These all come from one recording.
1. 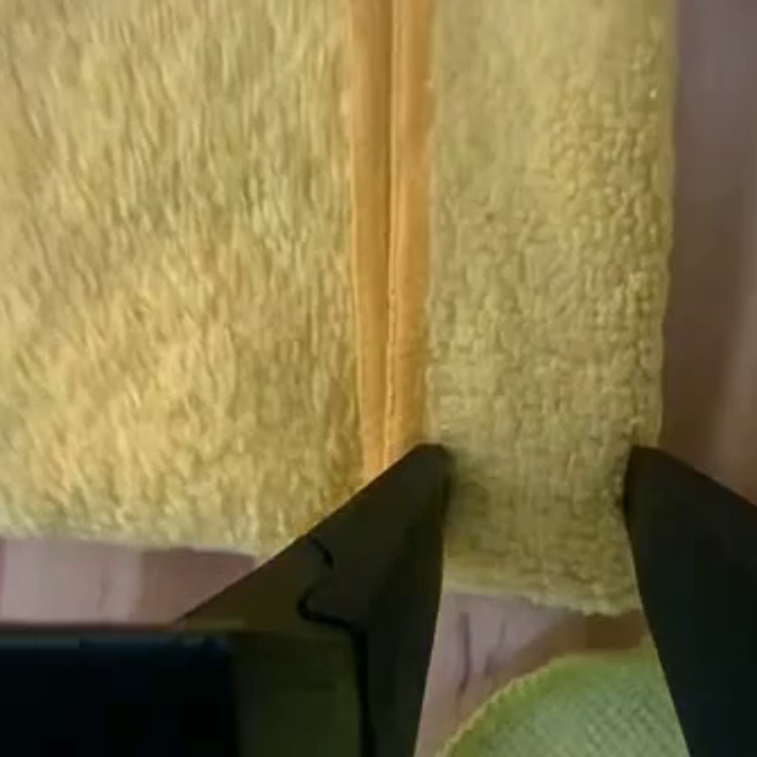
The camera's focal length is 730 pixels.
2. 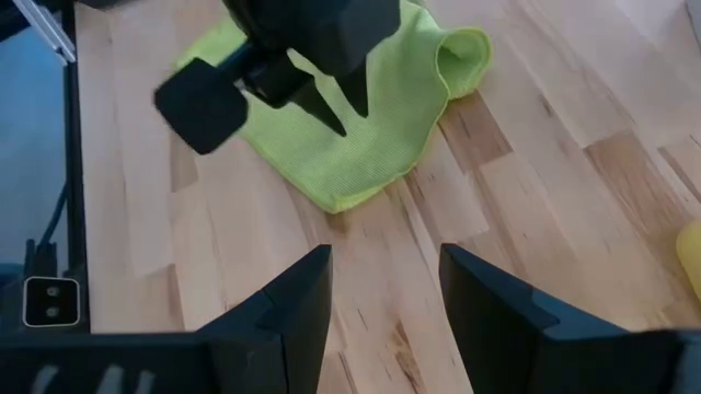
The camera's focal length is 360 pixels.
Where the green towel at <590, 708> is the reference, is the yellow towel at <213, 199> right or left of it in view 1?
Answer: left
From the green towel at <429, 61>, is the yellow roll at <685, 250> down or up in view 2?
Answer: down
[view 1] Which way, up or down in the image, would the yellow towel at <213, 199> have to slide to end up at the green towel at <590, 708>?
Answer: down
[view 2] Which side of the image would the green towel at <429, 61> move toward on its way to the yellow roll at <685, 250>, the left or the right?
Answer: right
